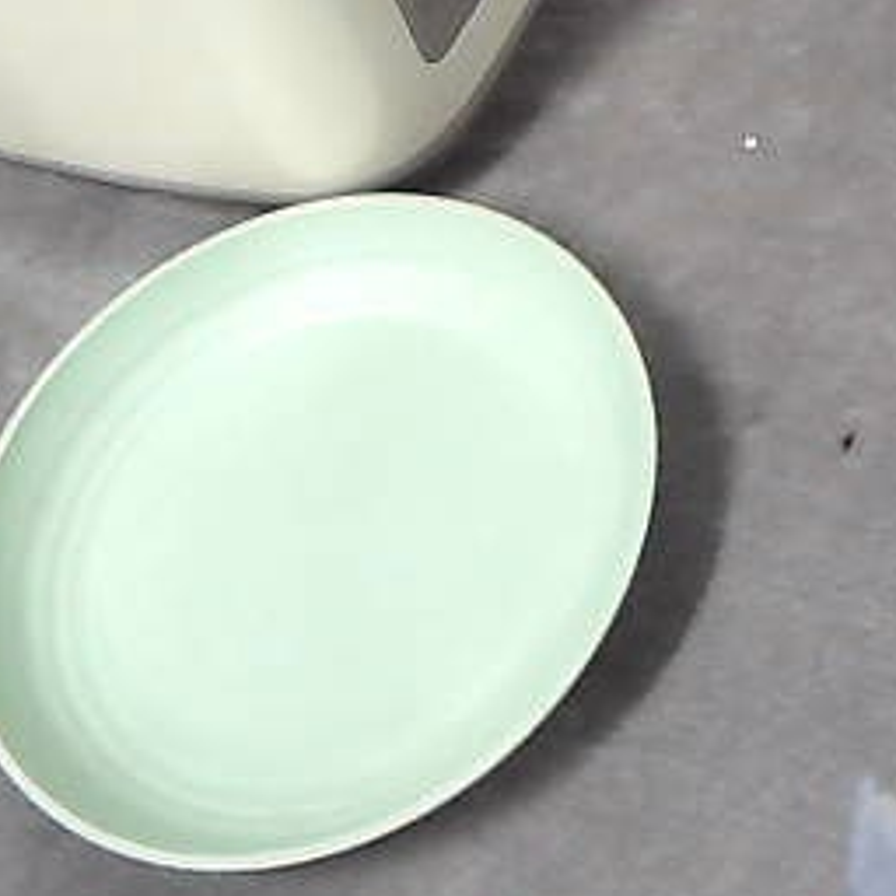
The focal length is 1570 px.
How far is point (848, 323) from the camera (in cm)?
39.7
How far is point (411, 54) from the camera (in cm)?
43.0
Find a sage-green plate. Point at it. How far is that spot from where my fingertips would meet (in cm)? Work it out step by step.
Where the fingertips would meet: pixel (331, 852), depth ≈ 13.4 cm
Sage-green plate: pixel (309, 519), depth ≈ 43.2 cm
Forward = object depth − fingertip depth = 43.2 − 13.4 = 29.8 cm
Right of the fingertips ≈ -0.6 cm
Down from the fingertips ≈ -3.4 cm
Straight-line distance = √(forward² + right² + down²) = √(29.8² + (-0.6)² + (-3.4)²) = 30.0 cm
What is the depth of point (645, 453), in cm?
37.7
